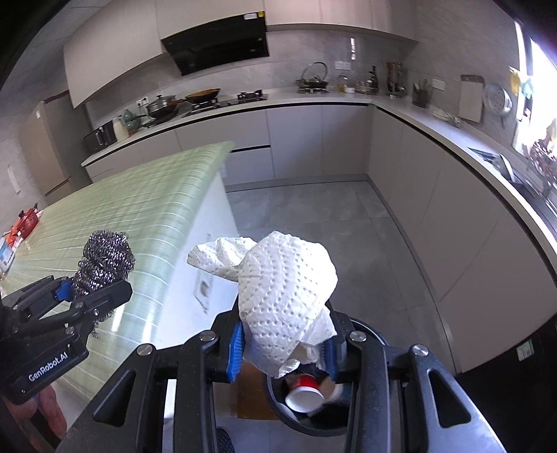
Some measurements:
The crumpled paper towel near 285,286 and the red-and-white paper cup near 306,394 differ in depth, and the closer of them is the crumpled paper towel.
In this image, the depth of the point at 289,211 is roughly 1.68m.
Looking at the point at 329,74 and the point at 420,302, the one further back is the point at 329,74.
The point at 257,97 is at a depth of 1.51m.
